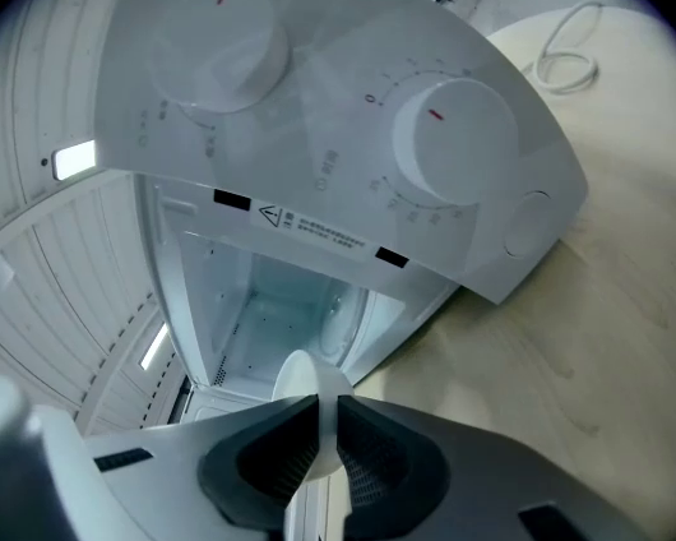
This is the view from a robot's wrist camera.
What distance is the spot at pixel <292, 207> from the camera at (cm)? Estimated at 9.7 centimeters.
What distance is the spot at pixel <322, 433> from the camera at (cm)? Estimated at 8.8 centimeters.
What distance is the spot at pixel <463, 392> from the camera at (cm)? Estimated at 12.2 centimeters.
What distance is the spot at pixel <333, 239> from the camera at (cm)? Estimated at 12.2 centimeters.
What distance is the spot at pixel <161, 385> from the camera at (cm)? Estimated at 250.3 centimeters.
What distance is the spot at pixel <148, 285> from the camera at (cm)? Estimated at 208.9 centimeters.
